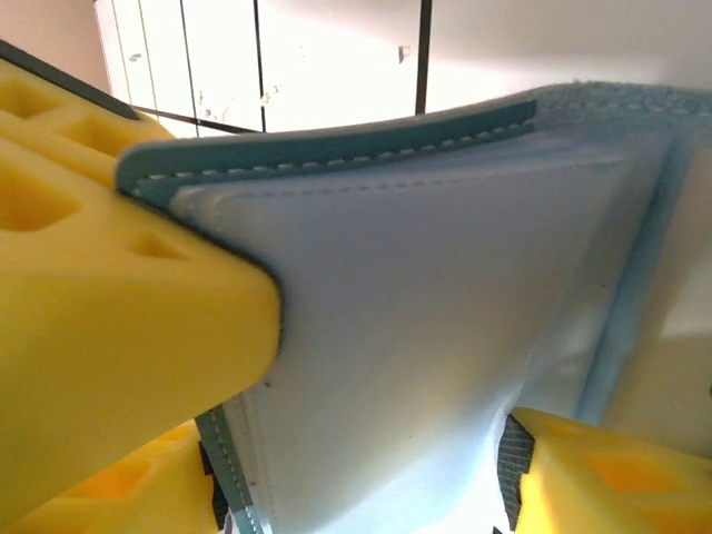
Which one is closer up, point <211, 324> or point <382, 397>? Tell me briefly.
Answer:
Point <211, 324>, it seems.
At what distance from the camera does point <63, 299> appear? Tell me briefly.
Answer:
Depth: 3.9 cm.
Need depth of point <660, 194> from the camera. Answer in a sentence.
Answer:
That's 7.2 cm.
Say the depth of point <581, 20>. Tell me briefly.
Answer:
Roughly 8.0 cm.
